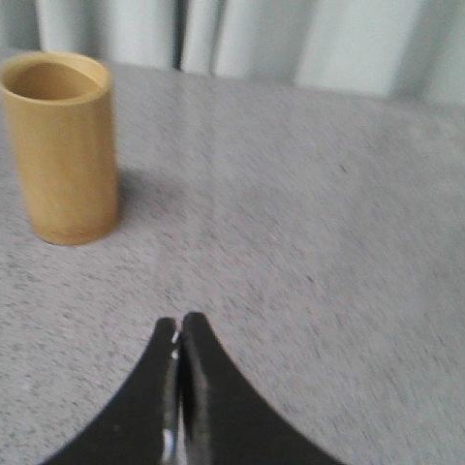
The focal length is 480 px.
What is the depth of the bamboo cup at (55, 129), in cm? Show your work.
Physical size ≈ 14.8 cm
Edge pixels: (51, 53), (63, 244)
Apparent size = √((63 - 51)² + (244 - 53)²) = 191 px
Depth = focal length · physical size / apparent size = 480 · 14.8 / 191 = 37.2 cm
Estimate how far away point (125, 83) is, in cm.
62.3
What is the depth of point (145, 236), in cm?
40.7
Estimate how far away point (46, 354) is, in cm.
31.6
